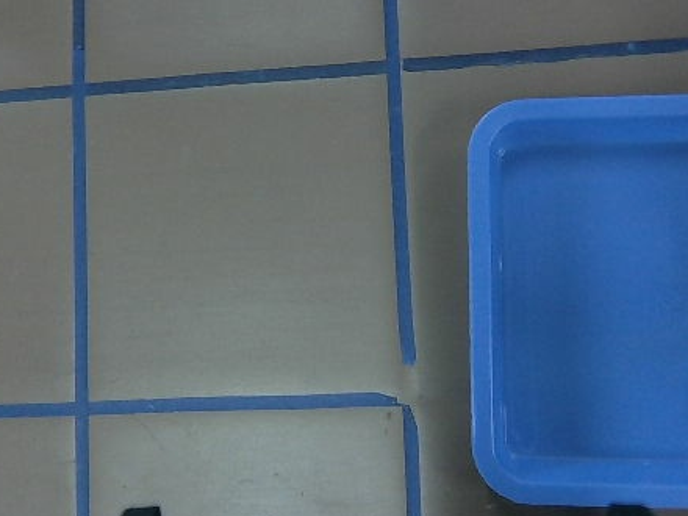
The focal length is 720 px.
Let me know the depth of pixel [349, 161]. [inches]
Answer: Maybe 20.8 in.
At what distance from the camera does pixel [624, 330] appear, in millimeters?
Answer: Close to 499 mm.
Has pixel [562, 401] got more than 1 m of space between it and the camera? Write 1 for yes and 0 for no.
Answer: 0
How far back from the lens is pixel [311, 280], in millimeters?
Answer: I'd say 526 mm.
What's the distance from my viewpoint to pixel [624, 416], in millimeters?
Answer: Depth: 495 mm.
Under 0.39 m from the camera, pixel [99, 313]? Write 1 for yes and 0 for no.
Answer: 0
